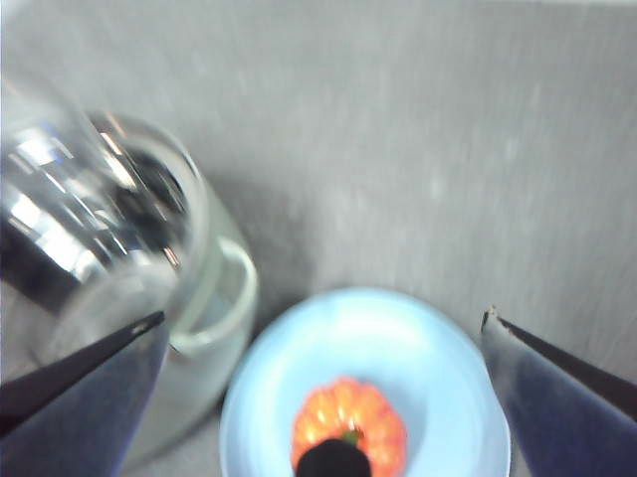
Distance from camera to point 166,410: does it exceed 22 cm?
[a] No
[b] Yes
[b]
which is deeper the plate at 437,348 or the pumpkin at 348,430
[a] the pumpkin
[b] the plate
[b]
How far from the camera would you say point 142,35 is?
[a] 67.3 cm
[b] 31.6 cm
[a]
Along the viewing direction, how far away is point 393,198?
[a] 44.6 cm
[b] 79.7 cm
[a]
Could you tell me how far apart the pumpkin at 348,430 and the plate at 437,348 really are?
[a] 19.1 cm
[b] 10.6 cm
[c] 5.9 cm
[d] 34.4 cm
[b]
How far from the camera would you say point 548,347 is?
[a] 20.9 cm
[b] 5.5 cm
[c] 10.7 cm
[c]
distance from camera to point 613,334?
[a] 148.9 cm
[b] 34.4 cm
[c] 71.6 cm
[b]
